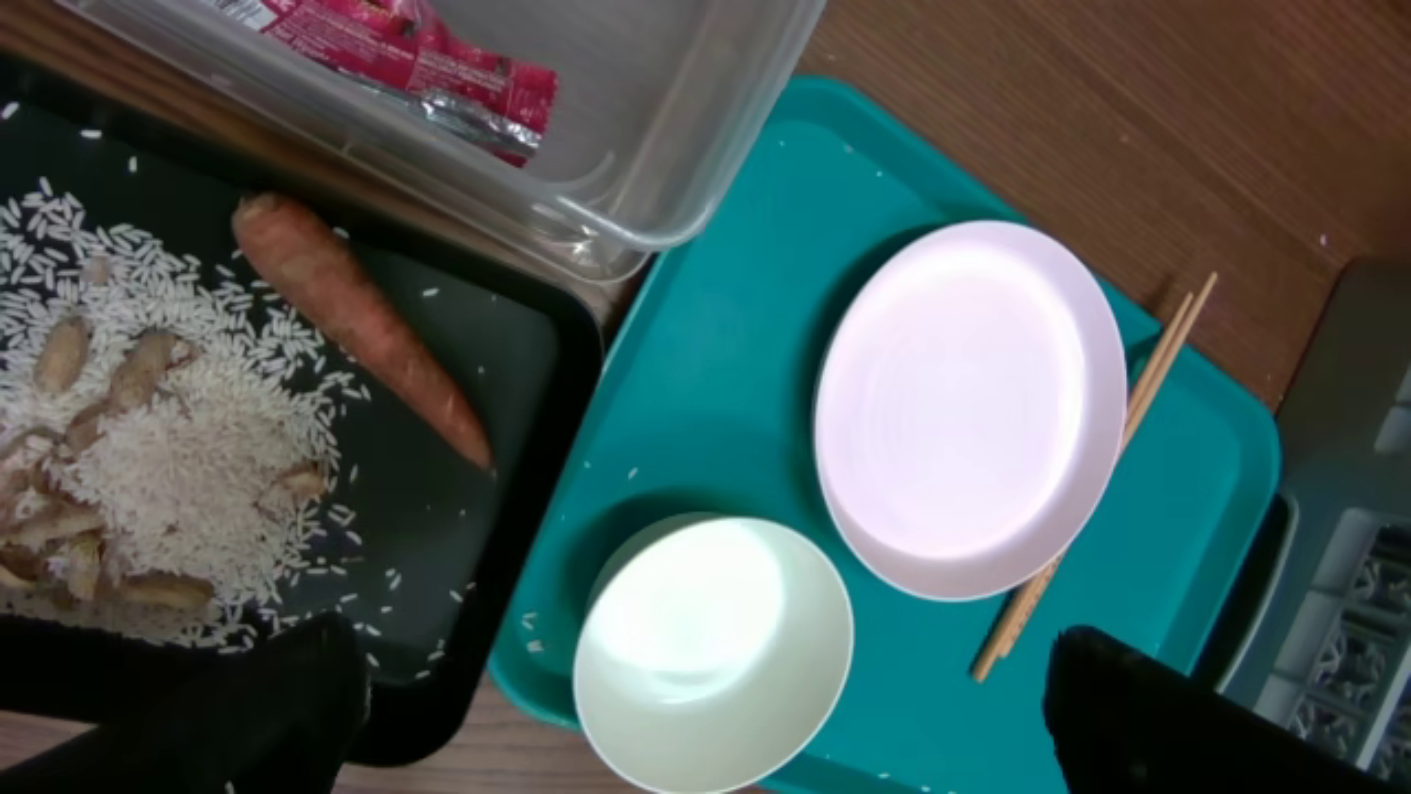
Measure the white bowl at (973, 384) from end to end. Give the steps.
Real size ~ 18.7 cm
Edge pixels: (970, 223), (970, 598)
Size in pixels = 598 - 223 = 375 px
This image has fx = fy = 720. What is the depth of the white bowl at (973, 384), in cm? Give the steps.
Depth = focal length * real size / size in pixels = 720 * 18.7 / 375 = 35.9 cm
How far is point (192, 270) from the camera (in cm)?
24.9
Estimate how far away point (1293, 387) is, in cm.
45.4
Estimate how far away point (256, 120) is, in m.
0.253
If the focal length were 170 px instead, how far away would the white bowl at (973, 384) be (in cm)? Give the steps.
Depth = focal length * real size / size in pixels = 170 * 18.7 / 375 = 8.5 cm
